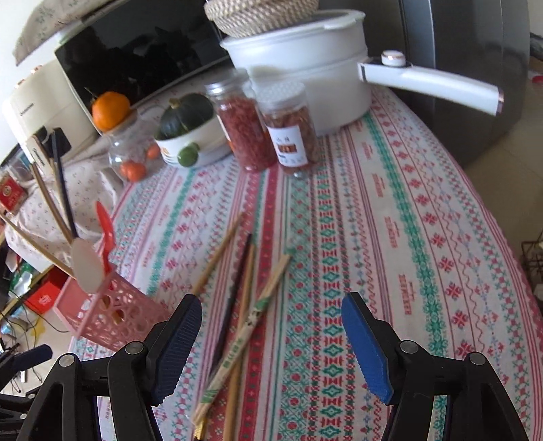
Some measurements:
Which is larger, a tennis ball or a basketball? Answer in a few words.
A basketball
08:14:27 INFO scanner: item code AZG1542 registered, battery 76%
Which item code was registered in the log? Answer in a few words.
AZG1542
Say which is nearer to the lens: the long handle at [435, 84] or the basket at [112, 315].
Going with the basket.
I want the one farther from the camera, the green squash at [186, 122] or point [375, 241].
Probably the green squash at [186, 122].
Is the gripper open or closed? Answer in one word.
Open
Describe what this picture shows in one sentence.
A black gripper is over a table with a striped, patterned cloth, where several sticks lie near a pink basket of utensils, jars, a bowl and a large white pot.
Camera-to-point at [261, 302] range?
Approximately 22 cm.
